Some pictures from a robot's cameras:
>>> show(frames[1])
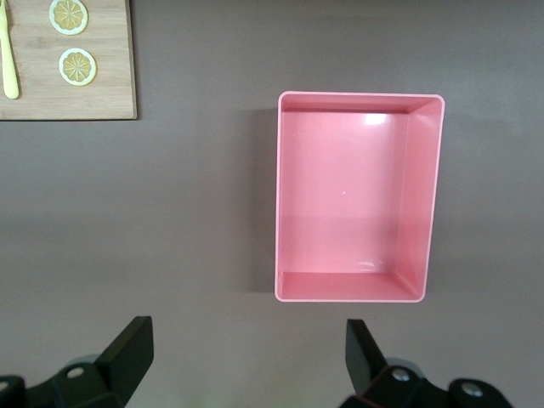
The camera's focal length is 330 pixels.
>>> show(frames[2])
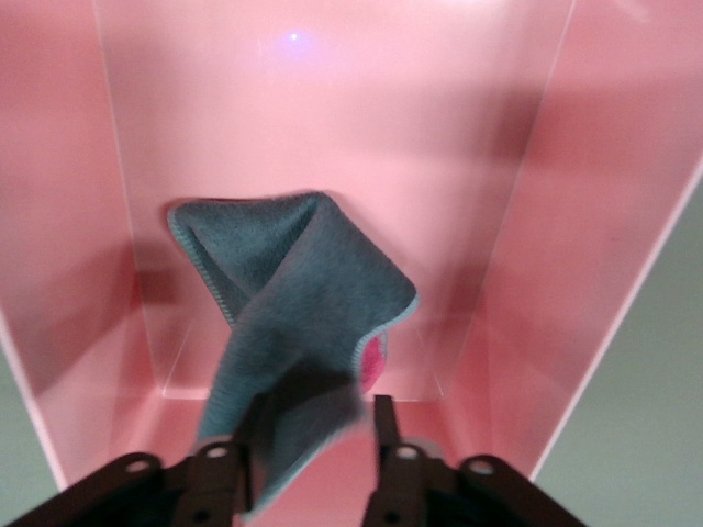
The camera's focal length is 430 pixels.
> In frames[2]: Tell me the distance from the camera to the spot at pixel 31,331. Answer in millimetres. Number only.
163
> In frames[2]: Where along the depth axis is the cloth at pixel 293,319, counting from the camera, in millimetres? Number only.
184
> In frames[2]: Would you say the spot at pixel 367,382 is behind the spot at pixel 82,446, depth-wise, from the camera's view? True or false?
true
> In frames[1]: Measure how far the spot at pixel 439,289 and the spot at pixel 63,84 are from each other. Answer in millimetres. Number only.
766
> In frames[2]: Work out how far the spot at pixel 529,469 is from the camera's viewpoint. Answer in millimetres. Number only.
230
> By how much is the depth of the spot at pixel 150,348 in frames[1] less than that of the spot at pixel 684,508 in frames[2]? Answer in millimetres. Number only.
311
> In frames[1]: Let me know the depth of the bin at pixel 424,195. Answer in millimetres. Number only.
521
